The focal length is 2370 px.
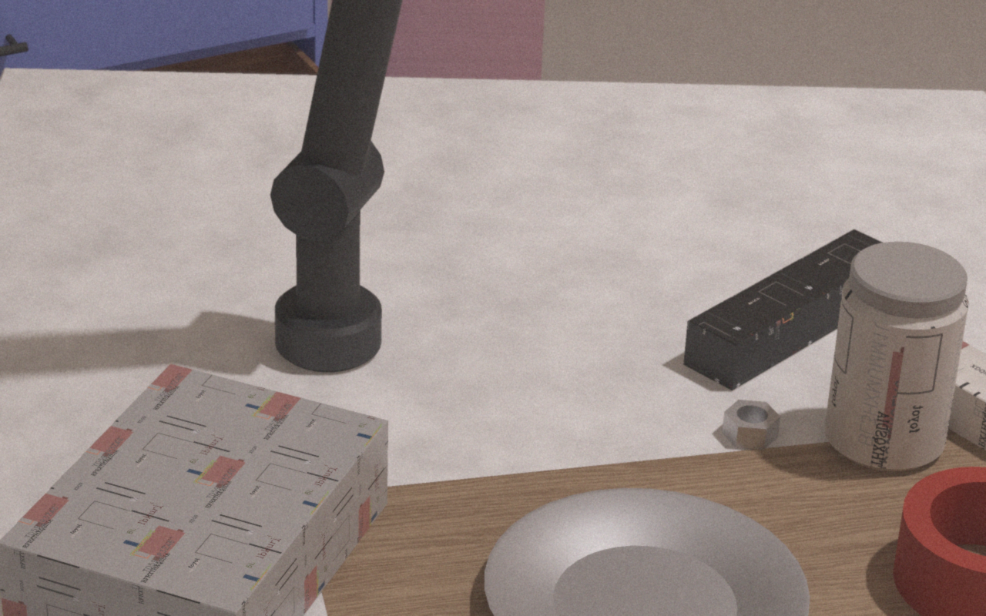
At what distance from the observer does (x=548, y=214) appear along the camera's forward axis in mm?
1809

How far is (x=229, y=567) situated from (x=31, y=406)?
11.78 inches

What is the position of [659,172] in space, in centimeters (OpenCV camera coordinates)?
(13.1, -10.8, 187.2)

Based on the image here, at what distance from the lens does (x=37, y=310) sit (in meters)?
1.67

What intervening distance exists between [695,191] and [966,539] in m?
0.46

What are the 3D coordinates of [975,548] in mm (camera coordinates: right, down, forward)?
(300, 149, 1470)

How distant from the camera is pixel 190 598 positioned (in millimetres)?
1300

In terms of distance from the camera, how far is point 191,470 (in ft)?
4.60

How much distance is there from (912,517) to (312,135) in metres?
0.45

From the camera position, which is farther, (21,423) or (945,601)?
(21,423)

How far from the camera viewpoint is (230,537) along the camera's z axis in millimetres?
1347

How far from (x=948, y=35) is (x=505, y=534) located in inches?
112.11

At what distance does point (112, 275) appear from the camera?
1.71m

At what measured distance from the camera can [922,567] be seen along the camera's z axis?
4.588 feet

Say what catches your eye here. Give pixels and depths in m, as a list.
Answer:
- nut (751, 424): 1.547 m
- jar (897, 356): 1.484 m

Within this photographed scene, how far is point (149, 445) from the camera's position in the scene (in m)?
1.42

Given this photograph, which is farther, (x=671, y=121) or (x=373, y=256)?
(x=671, y=121)

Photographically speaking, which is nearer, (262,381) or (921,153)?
(262,381)
